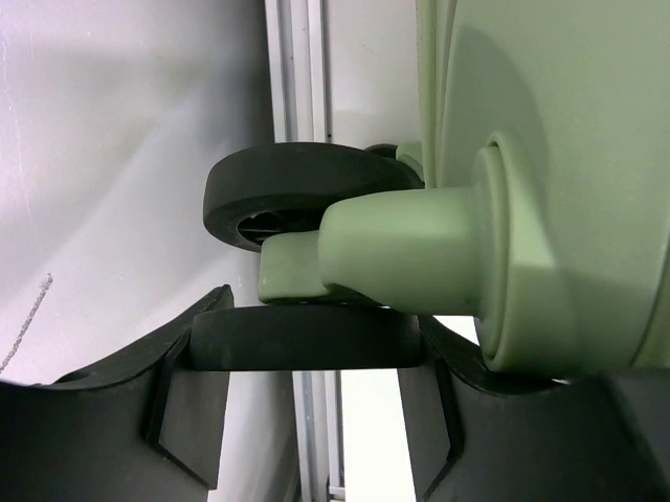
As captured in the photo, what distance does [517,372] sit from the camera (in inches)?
2.67

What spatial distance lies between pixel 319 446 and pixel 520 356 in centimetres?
37.6

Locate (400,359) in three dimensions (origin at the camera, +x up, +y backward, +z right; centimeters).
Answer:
(-2.2, -8.8, 1.3)

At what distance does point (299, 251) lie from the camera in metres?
0.095

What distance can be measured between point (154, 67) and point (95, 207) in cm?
8.5

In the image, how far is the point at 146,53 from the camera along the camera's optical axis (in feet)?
0.701

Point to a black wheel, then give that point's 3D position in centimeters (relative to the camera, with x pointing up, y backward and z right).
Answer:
[304, 340], at (-1.8, -8.6, -0.7)

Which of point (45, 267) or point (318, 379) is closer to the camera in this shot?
point (45, 267)

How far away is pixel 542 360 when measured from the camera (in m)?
0.064

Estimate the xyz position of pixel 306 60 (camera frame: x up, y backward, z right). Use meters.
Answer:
(0.130, -0.276, -0.022)

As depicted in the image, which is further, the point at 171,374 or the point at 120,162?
the point at 120,162

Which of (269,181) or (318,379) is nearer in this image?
(269,181)

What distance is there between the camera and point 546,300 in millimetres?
59

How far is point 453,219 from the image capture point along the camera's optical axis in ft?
0.226

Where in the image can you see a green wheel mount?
(419,263)

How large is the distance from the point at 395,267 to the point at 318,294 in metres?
0.025

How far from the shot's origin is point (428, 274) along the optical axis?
0.069 metres

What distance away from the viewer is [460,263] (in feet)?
0.222

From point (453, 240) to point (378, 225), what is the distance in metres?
0.013
